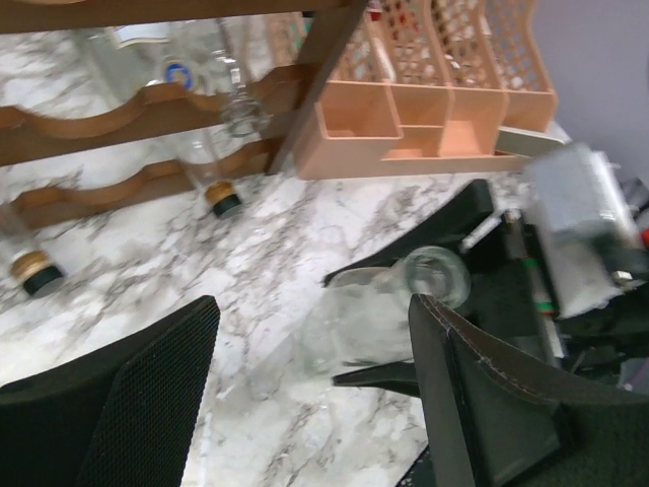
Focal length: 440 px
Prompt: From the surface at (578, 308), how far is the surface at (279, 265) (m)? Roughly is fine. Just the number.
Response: 0.29

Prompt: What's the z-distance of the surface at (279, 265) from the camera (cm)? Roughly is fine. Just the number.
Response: 44

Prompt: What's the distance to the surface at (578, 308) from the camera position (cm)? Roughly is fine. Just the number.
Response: 20

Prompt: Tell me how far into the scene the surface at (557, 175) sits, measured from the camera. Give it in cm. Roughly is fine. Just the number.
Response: 17

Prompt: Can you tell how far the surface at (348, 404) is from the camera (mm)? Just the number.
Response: 423

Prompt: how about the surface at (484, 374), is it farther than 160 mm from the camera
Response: nope

